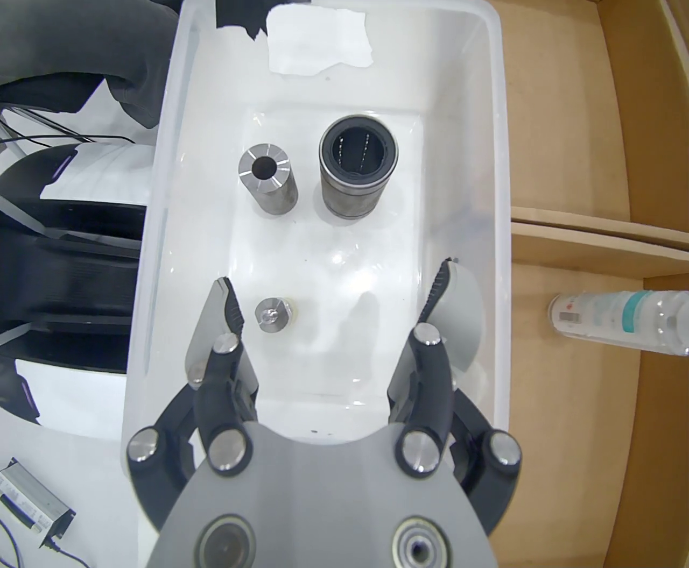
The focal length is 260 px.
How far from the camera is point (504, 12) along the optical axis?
0.248 meters

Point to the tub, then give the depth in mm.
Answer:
(501, 161), 138 mm

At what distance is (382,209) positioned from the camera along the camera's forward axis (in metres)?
0.234

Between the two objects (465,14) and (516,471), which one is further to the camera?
(465,14)

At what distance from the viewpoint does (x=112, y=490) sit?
2.199 ft

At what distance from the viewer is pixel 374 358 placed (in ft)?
0.734

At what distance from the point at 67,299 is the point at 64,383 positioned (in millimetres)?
160

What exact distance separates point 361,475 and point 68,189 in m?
0.678

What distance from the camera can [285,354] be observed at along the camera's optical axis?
0.731 ft

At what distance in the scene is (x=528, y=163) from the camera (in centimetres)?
23.5

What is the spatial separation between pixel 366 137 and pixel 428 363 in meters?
0.153

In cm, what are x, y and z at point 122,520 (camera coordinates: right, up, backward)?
(-63.2, -73.2, -67.1)

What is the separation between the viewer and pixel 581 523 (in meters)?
0.206

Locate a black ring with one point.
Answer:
(357, 167)

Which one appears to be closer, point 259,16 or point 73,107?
point 259,16

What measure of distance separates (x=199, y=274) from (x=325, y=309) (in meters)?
0.105

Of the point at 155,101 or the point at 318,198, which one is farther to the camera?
the point at 155,101

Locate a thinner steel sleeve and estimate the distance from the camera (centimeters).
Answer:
[269,183], 18.3 centimeters

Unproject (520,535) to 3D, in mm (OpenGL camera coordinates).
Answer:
(167, -239, -206)

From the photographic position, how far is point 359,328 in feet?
0.740
